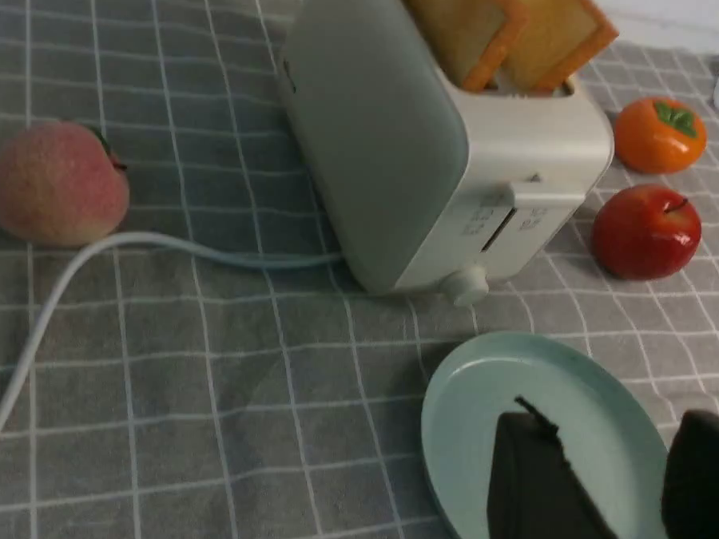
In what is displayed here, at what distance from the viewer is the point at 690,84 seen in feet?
2.811

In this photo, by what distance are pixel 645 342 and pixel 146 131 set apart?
41.5cm

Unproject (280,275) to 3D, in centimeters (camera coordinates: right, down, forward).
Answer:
(-5.4, 0.4, 48.4)

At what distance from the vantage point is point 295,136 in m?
0.552

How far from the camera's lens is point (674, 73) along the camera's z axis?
0.858 m

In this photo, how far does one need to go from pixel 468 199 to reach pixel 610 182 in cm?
33.5

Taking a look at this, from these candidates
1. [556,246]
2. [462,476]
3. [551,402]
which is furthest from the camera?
[556,246]

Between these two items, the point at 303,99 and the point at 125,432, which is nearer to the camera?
the point at 125,432

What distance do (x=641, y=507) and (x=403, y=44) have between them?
33.7 cm

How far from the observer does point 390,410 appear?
0.461m

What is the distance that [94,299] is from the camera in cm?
42.5

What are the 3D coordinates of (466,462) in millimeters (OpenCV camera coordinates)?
(67, 122, 456)

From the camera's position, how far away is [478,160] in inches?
15.18

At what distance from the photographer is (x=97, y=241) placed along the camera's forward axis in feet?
1.391

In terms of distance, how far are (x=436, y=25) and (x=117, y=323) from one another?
25.7 cm

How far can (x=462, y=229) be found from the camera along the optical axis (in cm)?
42.8

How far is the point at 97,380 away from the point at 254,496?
0.109 meters

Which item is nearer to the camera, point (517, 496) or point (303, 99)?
point (517, 496)

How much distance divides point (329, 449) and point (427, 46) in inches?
9.54

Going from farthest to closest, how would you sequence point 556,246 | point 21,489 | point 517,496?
point 556,246, point 21,489, point 517,496

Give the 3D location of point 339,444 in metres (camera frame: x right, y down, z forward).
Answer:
(-0.012, 0.106, 0.435)

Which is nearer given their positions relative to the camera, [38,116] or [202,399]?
[202,399]

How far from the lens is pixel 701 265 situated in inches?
26.25
